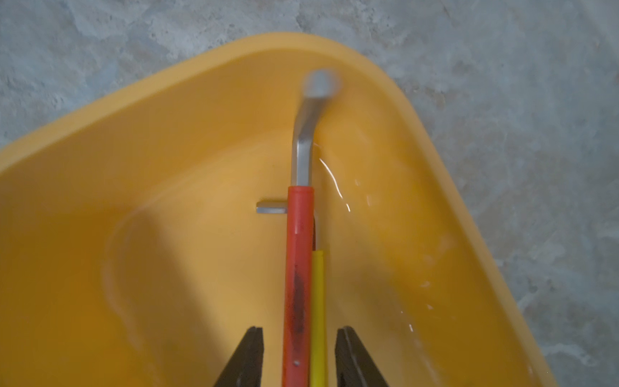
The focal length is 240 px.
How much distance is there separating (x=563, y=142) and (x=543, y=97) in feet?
0.114

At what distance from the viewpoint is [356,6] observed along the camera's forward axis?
17.3cm

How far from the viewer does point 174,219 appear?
0.134 metres

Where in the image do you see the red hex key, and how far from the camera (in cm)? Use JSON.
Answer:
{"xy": [299, 251], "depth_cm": 12.1}

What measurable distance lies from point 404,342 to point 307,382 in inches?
2.58

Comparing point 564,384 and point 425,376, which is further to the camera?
point 564,384

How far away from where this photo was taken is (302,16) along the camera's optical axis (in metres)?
0.166

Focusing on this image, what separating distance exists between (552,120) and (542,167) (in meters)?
0.036

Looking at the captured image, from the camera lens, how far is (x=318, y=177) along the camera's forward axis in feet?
0.475

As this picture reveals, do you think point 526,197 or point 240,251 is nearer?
point 240,251

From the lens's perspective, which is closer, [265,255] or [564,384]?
[265,255]

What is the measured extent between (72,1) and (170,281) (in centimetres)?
17.1

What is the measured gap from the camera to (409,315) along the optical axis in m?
0.146

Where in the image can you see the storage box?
[115, 140]

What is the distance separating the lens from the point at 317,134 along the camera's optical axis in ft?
0.450

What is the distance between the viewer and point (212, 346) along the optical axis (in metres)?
0.131

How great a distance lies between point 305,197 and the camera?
0.125 meters

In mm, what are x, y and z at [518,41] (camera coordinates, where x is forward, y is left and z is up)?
(191, -158, 108)

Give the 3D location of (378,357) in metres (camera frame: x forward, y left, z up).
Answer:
(0.143, -0.040, -0.091)
